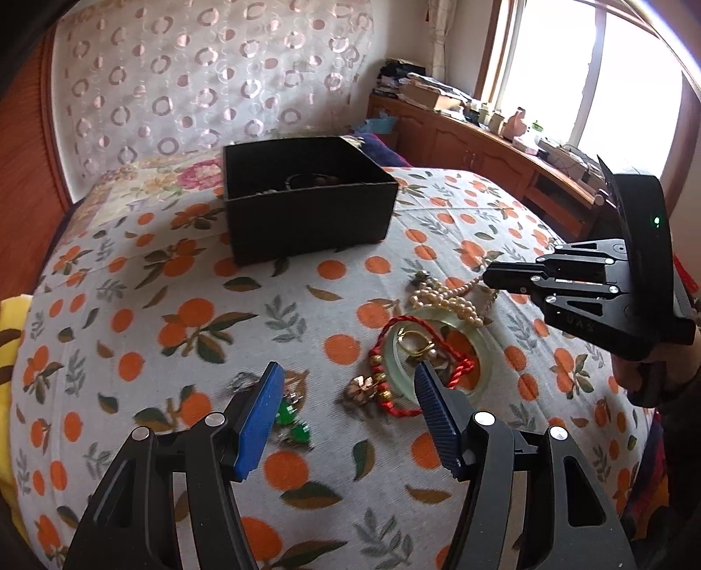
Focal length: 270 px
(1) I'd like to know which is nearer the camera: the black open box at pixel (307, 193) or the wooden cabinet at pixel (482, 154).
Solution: The black open box
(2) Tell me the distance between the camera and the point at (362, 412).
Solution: About 131 millimeters
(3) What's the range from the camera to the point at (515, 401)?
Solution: About 141 millimeters
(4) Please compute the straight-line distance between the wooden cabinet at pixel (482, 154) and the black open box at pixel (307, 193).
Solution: About 1447 millimeters
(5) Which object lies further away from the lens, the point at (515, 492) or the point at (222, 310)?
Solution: The point at (222, 310)
